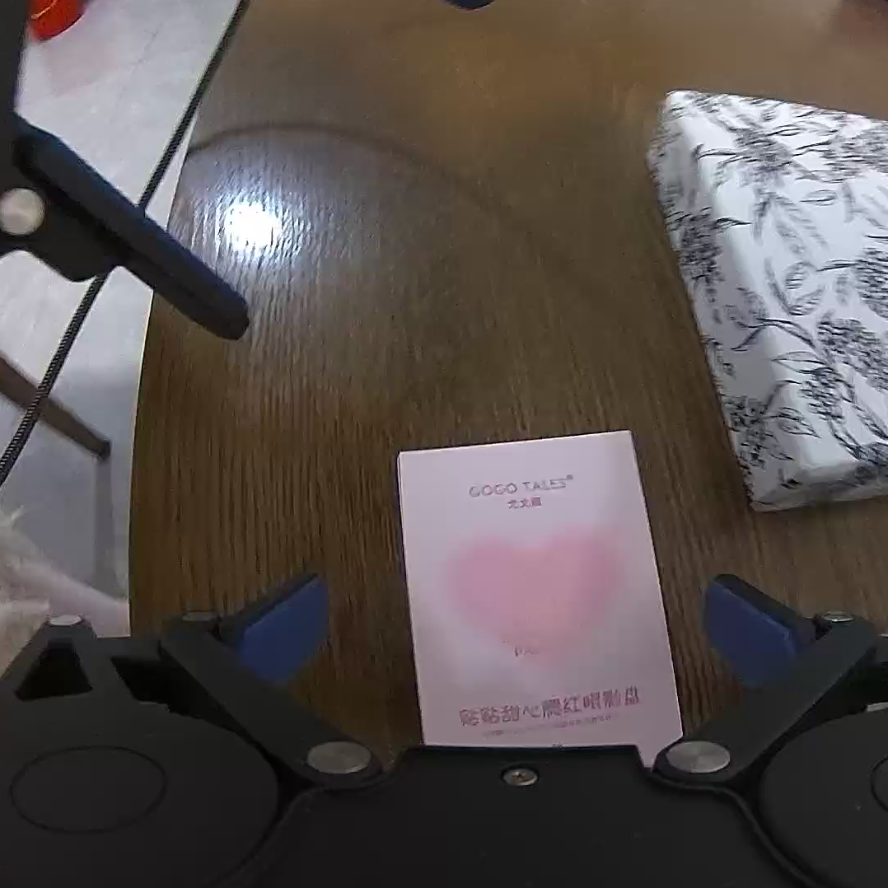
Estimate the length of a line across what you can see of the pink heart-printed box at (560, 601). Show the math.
True size ≈ 7.6 cm
Endpoints: (410, 618), (661, 591)
Size in pixels = √((661 − 410)² + (618 − 591)²) = 252 px
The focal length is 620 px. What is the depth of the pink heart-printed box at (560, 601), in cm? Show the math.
Distance = focal length × true size ÷ size in pixels = 620 × 7.6 ÷ 252 = 18.7 cm
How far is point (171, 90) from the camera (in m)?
1.39
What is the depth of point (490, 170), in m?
0.24
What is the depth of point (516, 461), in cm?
19.3
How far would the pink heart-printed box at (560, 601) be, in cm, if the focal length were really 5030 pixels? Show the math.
Distance = focal length × true size ÷ size in pixels = 5030 × 7.6 ÷ 252 = 151.7 cm
